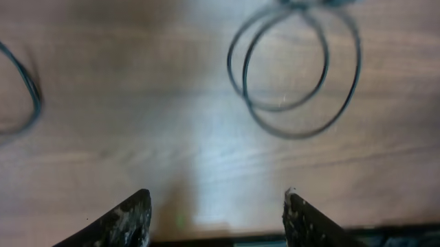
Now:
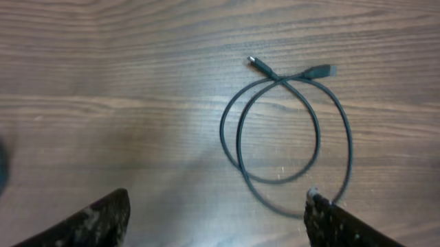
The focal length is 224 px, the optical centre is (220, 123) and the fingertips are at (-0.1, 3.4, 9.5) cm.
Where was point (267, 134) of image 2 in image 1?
[274, 65]
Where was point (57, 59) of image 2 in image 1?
out of view
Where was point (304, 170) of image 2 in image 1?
[304, 100]
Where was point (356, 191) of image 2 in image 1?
[348, 119]
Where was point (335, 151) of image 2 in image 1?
[339, 84]
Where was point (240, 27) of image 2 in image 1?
out of view
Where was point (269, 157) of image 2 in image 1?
[272, 86]
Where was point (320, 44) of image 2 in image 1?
out of view
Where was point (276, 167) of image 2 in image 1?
[278, 96]
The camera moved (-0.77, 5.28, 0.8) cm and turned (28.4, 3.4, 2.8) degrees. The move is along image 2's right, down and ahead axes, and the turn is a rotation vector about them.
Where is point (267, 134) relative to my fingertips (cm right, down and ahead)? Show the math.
In image 1: (274, 65)
Lens distortion: small
Without the rotation = (274, 65) rotated by (-28.4, -3.4, -2.8) degrees = (260, 176)
Shift in y = 176 − 134 = 42 px
Pixels from centre = 176 − 123 = 53 px
Depth = (focal length × move down − pixels from centre × move ahead) / shift = (224 × 5.28 − 53 × 0.8) / 42 = (1182.72 − 42.4) / 42 = 1140.32 / 42 = 27.2 cm
Right of the camera = (x − centre x) × depth / focal length = (267 − 220) × 27.2 / 224 = 5.7 cm
Down from the camera = (y − centre y) × depth / focal length = (134 − 123) × 27.2 / 224 = 1.3 cm
From the fingertips = (right, down, depth) − fingertips = (5.7, 1.3, 27.2) − (-0.1, 3.4, 9.5) = (5.8, -2.1, 17.7) cm
Would closing now pinch that exact spot? no
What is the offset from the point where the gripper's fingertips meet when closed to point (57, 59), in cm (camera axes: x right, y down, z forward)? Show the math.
In image 1: out of view, so can't triangulate
Depth by eye ≈ 23.1 cm
Right of the camera ≈ -17.1 cm
Down from the camera ≈ -6.8 cm
From the fingertips = (right, down, depth) − fingertips = (-17.1, -6.8, 23.1) − (-0.1, 3.4, 9.5) = (-17.0, -10.2, 13.6) cm
Would closing now pinch that exact spot? no
